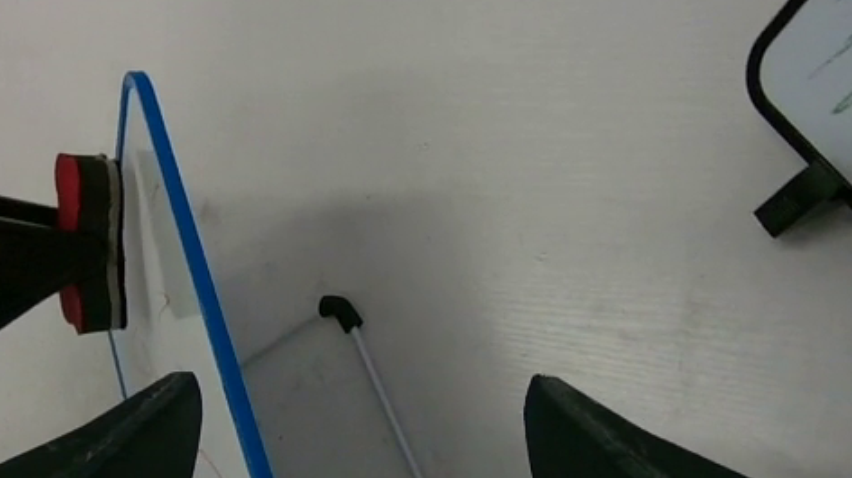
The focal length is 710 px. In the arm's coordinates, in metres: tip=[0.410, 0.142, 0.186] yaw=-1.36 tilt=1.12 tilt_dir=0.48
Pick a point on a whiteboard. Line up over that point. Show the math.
Whiteboard: at (845, 69)
Going straight down, the gripper lands at: (563, 399)
Gap right in the picture ≈ 0.111 m
Gap up in the picture ≈ 0.107 m
Picture right, in the arm's axes = (cos(yaw), sin(yaw)) = (cos(-1.36), sin(-1.36)) = (0.209, -0.978)
Picture up, in the arm's axes = (-sin(yaw), cos(yaw)) = (0.978, 0.209)
Move = gap right × picture right + gap up × picture up = 0.111 × (0.209, -0.978) + 0.107 × (0.978, 0.209) = (0.128, -0.086) m
Target = tip + move = (0.410, 0.142) + (0.128, -0.086) = (0.538, 0.056) m
Distance to move = √(0.128² + (-0.086)²) = 0.154 m
Lined up already (within 0.02 m)? 0.154 ≥ 0.02, so no
